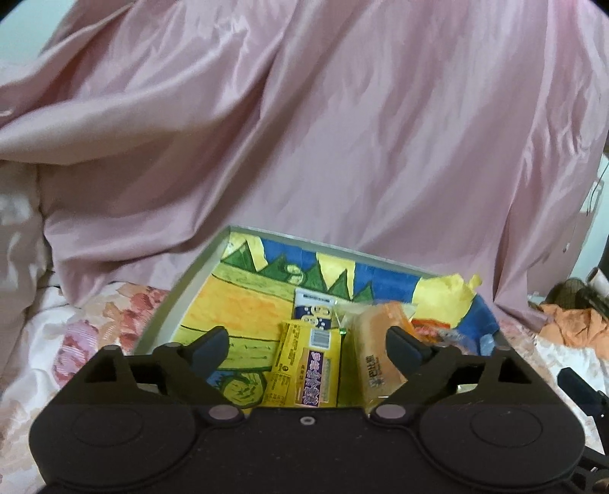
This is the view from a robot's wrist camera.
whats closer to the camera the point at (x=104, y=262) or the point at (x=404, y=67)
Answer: The point at (x=104, y=262)
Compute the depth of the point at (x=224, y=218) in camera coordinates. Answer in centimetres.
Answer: About 37.9 cm
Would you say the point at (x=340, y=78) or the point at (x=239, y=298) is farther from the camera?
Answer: The point at (x=340, y=78)
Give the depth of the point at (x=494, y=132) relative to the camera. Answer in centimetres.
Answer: About 35.1 cm
